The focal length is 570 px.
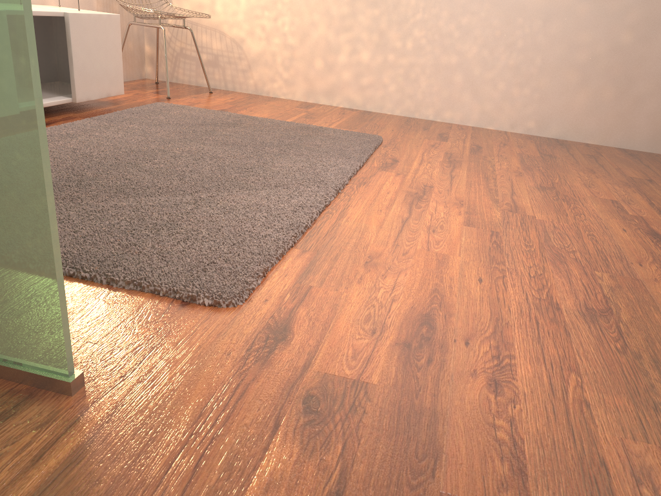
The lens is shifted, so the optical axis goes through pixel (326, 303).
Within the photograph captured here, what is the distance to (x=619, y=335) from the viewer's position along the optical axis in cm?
127

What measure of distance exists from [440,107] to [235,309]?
2989mm

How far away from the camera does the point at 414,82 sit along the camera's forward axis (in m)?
3.69

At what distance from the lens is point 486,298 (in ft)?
4.50

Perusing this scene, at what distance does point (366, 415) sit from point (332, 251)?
0.69 m

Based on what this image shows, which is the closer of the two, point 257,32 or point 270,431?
point 270,431

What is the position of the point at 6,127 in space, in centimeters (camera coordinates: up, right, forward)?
(22, -41, 72)

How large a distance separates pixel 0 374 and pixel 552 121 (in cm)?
356

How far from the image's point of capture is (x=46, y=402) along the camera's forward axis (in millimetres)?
870

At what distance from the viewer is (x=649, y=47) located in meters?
3.31

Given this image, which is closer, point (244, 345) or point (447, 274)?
point (244, 345)

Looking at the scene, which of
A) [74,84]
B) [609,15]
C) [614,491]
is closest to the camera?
[614,491]

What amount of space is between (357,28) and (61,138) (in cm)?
217

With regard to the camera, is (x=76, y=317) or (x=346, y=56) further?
(x=346, y=56)

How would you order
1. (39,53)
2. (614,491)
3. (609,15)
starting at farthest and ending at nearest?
(609,15) > (39,53) > (614,491)

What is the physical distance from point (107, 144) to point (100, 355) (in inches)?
58.7

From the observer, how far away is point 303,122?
321 centimetres

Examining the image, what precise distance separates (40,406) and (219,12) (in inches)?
142

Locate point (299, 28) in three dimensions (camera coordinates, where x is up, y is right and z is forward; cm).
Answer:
(179, -17, 372)

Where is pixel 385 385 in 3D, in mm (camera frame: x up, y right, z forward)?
(-144, 105, 1005)

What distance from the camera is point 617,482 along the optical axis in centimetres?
84

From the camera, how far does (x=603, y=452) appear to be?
0.90 meters

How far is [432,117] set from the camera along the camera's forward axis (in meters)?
3.75
